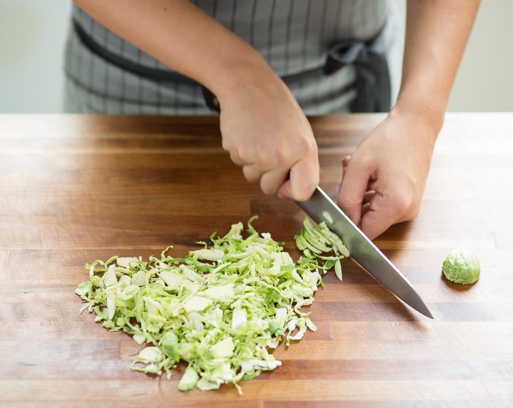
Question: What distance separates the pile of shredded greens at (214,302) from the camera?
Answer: It's about 30.8 inches away.

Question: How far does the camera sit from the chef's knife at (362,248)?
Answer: Roughly 32.7 inches.

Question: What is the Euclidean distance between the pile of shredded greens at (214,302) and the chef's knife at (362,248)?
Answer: About 5.7 inches, straight-line.

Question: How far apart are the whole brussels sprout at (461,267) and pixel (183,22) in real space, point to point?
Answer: My estimate is 13.0 inches.

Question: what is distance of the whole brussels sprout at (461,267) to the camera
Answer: It's about 31.8 inches away.

